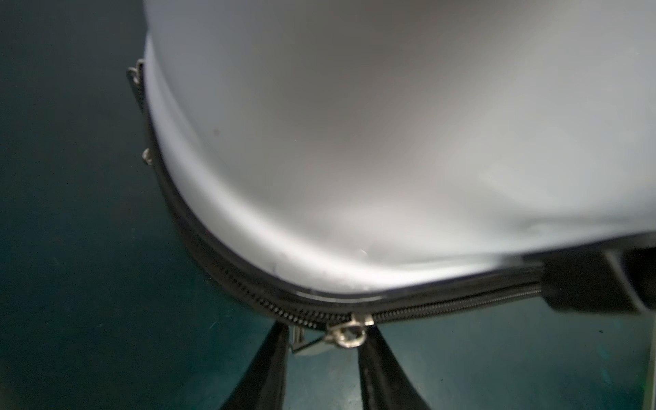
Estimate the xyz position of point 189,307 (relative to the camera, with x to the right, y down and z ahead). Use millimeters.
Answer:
(-91, 66, 153)

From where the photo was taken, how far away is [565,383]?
24.8cm

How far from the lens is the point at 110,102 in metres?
0.190

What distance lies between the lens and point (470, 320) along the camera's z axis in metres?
0.235

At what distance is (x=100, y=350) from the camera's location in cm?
12.9

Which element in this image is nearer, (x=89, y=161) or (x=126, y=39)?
(x=89, y=161)

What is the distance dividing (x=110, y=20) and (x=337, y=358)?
35.6 cm

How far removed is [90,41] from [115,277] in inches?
8.07

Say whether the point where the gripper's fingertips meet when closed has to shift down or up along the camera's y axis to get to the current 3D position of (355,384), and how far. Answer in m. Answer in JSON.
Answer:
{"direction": "down", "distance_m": 0.078}

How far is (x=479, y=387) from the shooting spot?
20.8cm

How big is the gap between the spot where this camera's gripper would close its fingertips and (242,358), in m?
0.093

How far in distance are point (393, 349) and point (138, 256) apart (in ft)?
0.670

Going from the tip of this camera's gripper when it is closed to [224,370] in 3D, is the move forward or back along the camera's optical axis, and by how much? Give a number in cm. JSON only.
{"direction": "forward", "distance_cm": 5.1}

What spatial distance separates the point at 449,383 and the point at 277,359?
205mm

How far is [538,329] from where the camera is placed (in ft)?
0.873

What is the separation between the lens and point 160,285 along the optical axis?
0.152 meters

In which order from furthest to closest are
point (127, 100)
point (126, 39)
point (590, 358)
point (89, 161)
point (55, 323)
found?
1. point (590, 358)
2. point (126, 39)
3. point (127, 100)
4. point (89, 161)
5. point (55, 323)

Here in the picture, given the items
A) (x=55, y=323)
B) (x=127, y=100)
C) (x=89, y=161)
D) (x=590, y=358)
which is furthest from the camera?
(x=590, y=358)

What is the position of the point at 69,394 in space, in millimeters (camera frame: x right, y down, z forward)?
(-133, 94, 119)

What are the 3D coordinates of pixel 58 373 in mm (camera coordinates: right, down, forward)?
(-141, 85, 120)

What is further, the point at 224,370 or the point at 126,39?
the point at 126,39

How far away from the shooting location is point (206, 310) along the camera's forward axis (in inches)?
6.13

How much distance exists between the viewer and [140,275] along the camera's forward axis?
15.0cm

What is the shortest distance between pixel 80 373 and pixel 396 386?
0.169 m

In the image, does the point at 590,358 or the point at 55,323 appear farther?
the point at 590,358

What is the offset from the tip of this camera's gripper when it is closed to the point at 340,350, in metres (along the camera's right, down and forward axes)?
(0.011, 0.057, 0.081)

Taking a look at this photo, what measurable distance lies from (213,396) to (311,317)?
0.360ft
